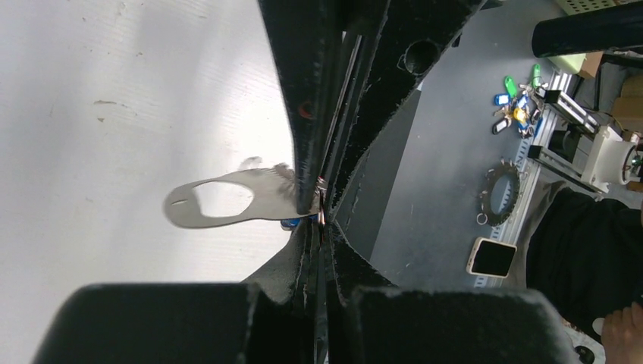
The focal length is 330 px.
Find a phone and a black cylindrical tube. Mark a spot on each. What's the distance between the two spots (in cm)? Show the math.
Phone: pixel (492, 253), depth ≈ 71.2 cm
Black cylindrical tube: pixel (603, 29), depth ≈ 56.9 cm
Difference across the image ≈ 43.8 cm
Depth difference = 71.2 − 56.9 = 14.3 cm
Distance = √(difference across the image² + depth difference²) = √(43.8² + 14.3²) = 46.1 cm
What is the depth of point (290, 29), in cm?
8.3
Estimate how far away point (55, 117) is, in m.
0.289
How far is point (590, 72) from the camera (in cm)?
235.7
